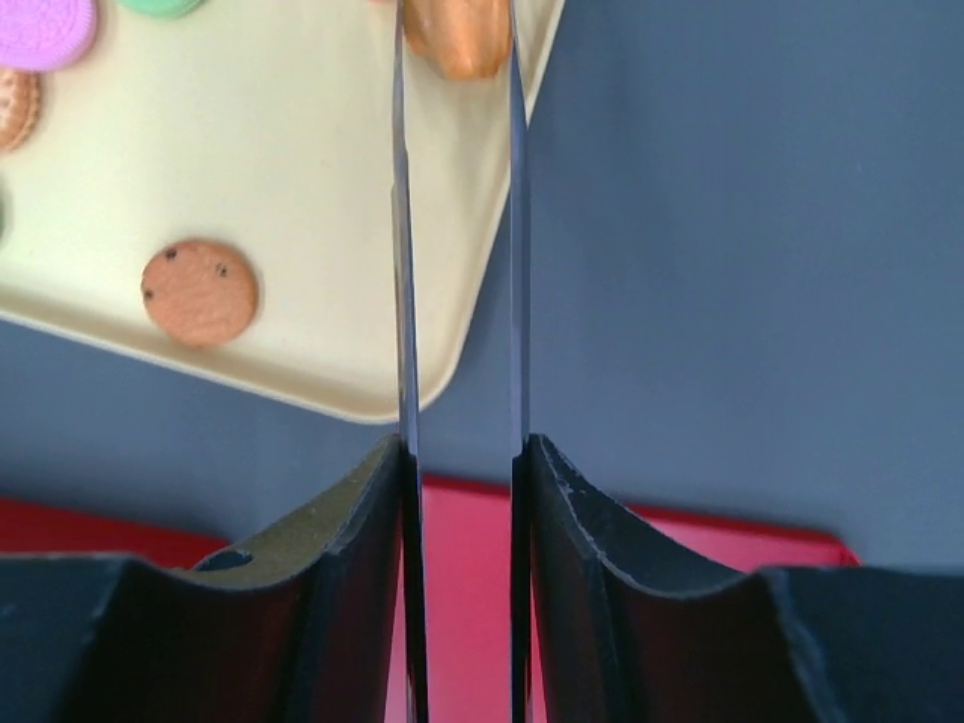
**Question:** Which way, rightward or leftward in the camera's view, must the pink cookie near (45, 33) be slid to knock into the orange cookie near (199, 285)? Return JSON.
**Answer:** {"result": "rightward"}

**Question:** Would swinging the camera left bring the pink cookie near (45, 33) closer to the middle of the image? Return JSON.
**Answer:** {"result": "yes"}

